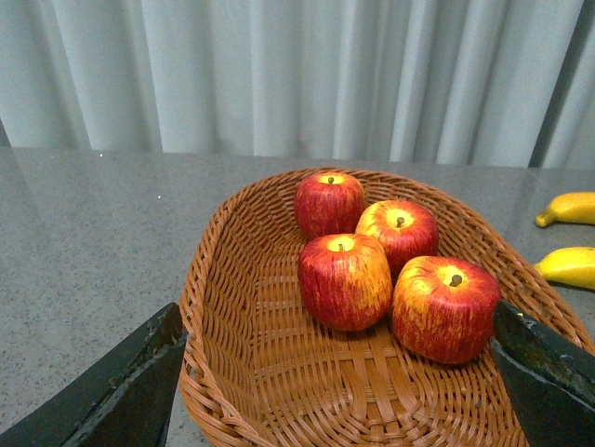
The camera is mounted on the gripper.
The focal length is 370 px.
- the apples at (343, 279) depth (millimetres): 248
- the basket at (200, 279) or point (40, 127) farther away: point (40, 127)
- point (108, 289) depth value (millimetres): 338
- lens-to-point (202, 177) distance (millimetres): 567
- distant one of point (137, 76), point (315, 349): point (137, 76)
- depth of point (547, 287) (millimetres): 240
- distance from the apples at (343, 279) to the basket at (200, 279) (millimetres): 95
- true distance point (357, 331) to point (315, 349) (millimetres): 37
